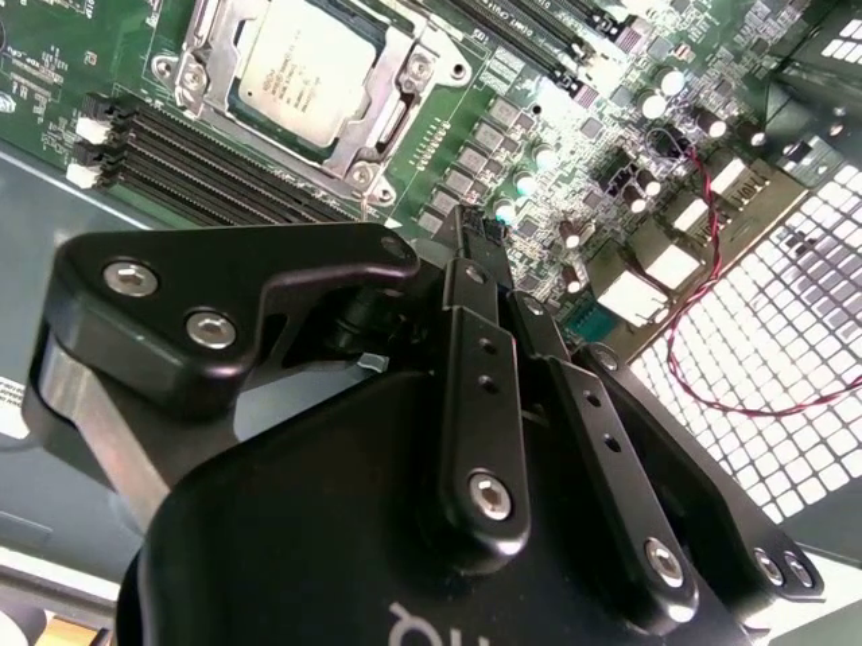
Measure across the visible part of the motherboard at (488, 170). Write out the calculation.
Physical span ≈ 26.9 cm
Edge pixels: (62, 170), (769, 170)
Span in the image = 769 - 62 = 707 px
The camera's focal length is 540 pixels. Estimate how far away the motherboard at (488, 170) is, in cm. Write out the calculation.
Distance = focal length * physical span / span in the image = 540 * 26.9 / 707 = 20.5 cm
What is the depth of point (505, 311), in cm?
13.0
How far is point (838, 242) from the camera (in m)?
0.156
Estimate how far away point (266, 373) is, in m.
0.096
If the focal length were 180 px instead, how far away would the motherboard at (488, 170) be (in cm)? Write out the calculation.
Distance = focal length * physical span / span in the image = 180 * 26.9 / 707 = 6.8 cm
